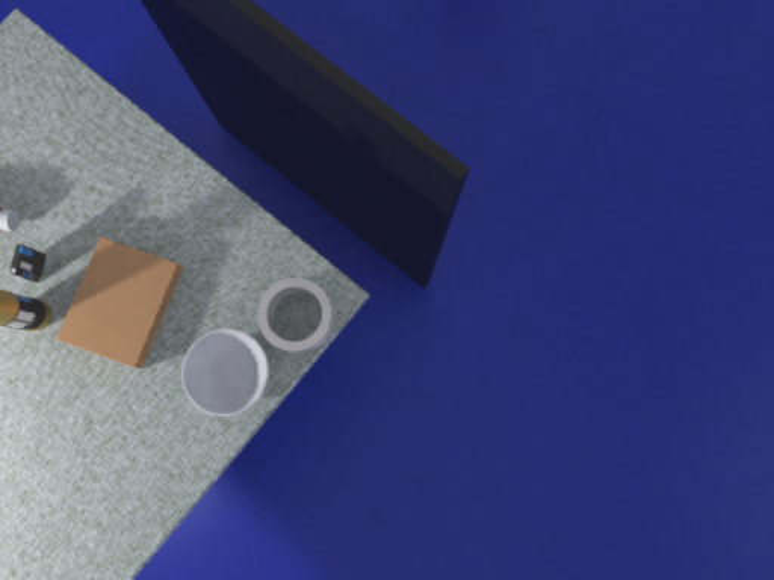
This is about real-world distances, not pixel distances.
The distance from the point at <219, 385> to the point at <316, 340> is 157 mm.
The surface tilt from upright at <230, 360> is 89°.
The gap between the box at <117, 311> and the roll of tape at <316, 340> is 135 mm.
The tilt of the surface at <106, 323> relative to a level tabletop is 0°.
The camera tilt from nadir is 9°.
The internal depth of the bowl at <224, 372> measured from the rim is 39 mm.
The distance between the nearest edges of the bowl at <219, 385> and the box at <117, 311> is 68 mm.
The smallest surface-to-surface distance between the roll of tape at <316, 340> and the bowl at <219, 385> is 12 mm.
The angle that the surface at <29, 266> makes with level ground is 90°.
